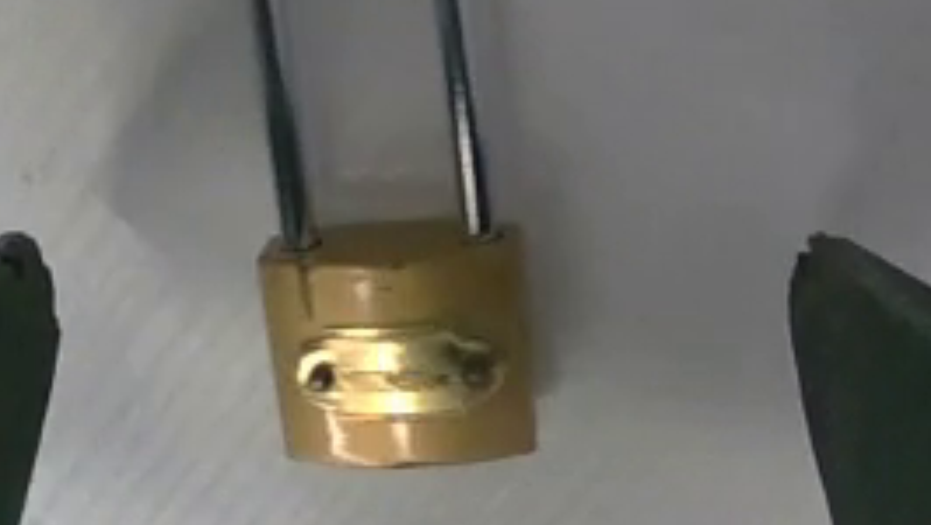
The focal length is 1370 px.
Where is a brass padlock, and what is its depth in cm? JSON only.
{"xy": [400, 320], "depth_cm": 15.1}
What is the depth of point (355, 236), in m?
0.157
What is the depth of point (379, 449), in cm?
15.5
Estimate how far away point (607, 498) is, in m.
0.168
